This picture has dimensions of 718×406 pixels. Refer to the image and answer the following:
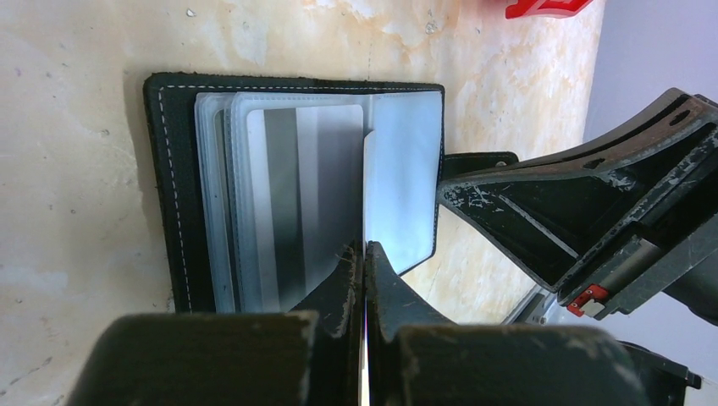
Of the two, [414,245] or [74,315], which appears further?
[414,245]

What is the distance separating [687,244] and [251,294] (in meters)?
0.162

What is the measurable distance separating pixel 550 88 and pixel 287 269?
1.169 ft

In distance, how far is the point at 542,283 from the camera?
18.4 cm

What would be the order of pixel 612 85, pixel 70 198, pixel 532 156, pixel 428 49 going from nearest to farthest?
pixel 70 198, pixel 428 49, pixel 532 156, pixel 612 85

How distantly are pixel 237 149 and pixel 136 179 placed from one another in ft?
0.091

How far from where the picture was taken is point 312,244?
0.457 ft

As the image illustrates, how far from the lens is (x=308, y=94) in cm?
12.6

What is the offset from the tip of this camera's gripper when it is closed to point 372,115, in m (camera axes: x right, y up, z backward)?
(0.003, 0.057, -0.010)

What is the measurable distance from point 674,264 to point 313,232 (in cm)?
14.3

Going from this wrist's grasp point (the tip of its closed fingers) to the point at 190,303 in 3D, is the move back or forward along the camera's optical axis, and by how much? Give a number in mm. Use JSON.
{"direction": "back", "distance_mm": 39}

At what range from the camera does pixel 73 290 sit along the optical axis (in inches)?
3.63

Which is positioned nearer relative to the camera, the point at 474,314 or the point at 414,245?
the point at 414,245

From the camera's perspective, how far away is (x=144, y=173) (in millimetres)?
100

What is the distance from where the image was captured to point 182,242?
0.104 m

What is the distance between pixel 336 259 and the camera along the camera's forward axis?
0.153 m

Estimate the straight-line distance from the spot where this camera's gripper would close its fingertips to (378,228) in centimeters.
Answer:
2.8

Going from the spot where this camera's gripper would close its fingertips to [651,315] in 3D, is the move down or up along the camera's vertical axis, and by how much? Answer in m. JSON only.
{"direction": "down", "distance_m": 0.169}

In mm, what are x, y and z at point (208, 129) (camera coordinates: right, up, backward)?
(-44, 20, -102)

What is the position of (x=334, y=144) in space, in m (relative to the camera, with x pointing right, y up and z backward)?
(-0.012, 0.023, -0.140)

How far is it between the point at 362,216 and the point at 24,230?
0.112 metres

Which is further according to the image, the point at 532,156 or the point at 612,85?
the point at 612,85

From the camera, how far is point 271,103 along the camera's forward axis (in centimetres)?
11.3

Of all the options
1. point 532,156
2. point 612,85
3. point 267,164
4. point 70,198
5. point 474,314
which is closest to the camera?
point 70,198

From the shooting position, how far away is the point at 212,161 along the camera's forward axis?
0.104 m

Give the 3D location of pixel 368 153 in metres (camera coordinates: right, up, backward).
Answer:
(0.002, 0.022, -0.160)
